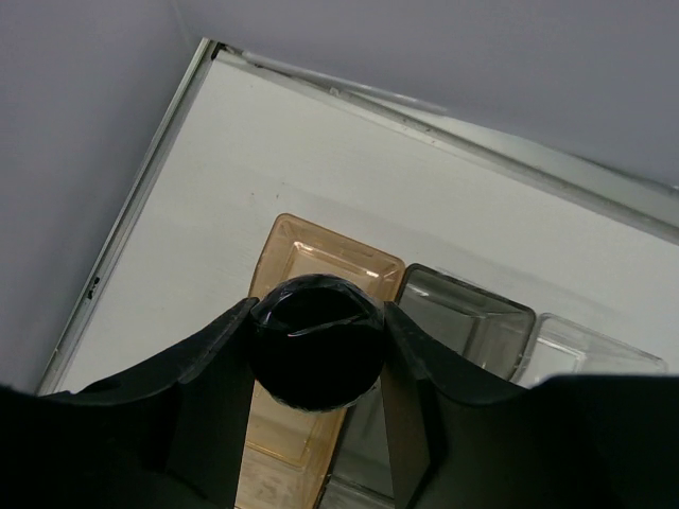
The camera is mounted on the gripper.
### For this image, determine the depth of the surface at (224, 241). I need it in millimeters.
It's about 306 millimeters away.

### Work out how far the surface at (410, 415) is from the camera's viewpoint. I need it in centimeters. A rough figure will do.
Its depth is about 9 centimeters.

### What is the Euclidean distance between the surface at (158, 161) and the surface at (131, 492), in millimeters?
301 millimeters

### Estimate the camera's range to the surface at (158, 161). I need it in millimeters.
Estimated at 321 millimeters.

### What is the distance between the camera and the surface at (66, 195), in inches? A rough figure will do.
11 inches, roughly.

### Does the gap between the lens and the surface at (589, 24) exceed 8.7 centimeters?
Yes.

